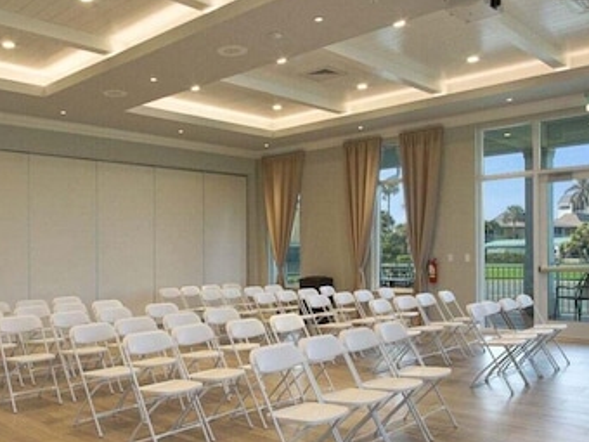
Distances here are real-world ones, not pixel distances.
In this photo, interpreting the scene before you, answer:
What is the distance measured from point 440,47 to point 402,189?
11.0 feet

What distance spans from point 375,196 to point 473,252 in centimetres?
185

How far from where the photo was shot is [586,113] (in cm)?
853

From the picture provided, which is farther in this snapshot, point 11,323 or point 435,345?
point 435,345

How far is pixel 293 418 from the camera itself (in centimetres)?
320

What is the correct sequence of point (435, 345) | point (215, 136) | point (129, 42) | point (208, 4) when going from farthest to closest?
1. point (215, 136)
2. point (435, 345)
3. point (129, 42)
4. point (208, 4)

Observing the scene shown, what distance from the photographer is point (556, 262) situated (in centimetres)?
877

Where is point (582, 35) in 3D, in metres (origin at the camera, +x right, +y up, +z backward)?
(3.08, 1.99, -6.89)

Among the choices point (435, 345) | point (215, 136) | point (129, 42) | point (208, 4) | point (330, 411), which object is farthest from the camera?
point (215, 136)

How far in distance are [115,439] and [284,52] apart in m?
3.83

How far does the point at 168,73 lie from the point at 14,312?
3.43 metres

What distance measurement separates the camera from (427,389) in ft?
17.3

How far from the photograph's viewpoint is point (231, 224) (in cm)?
1140

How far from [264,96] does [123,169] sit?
2721mm

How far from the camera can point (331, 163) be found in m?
10.9

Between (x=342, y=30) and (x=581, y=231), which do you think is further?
(x=581, y=231)

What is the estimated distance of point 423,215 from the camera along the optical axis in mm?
9511

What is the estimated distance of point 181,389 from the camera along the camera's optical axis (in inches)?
154

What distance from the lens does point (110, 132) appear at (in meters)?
9.21

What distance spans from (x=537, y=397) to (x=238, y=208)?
7161 millimetres

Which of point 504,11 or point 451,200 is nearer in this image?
point 504,11

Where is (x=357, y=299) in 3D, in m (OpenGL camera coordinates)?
(0.80, -1.02, -7.89)

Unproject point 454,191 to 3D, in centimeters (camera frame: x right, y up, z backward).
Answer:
(240, 44, -941)
